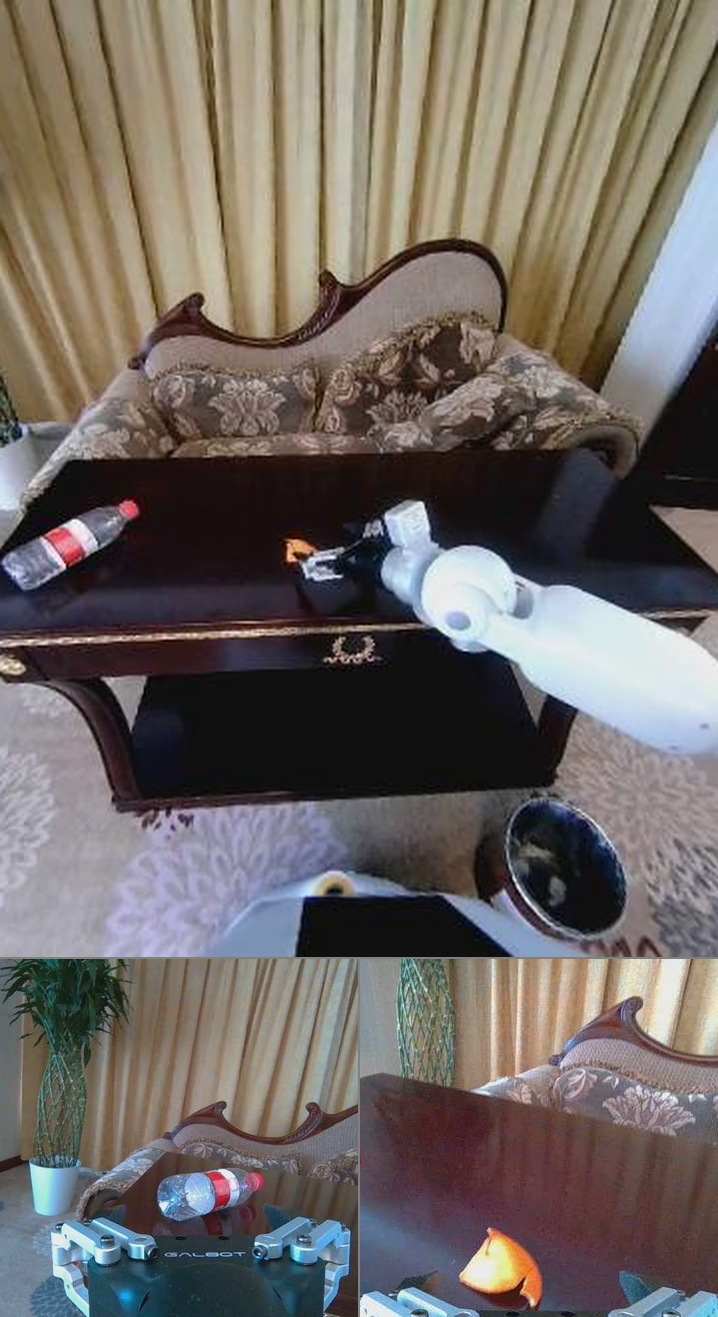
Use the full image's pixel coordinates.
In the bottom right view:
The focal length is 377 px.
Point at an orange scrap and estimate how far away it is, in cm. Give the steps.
Position in the image: (500, 1268)
Edges: (475, 1254), (542, 1292)
Span in the image = √((542 - 475)² + (1292 - 1254)²) = 77 px
Actual span ≈ 5.0 cm
Distance from the camera = focal length · actual span / span in the image = 377 · 5.0 / 77 = 24.5 cm
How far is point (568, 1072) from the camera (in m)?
1.454
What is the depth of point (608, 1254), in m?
0.267
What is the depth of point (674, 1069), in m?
1.420
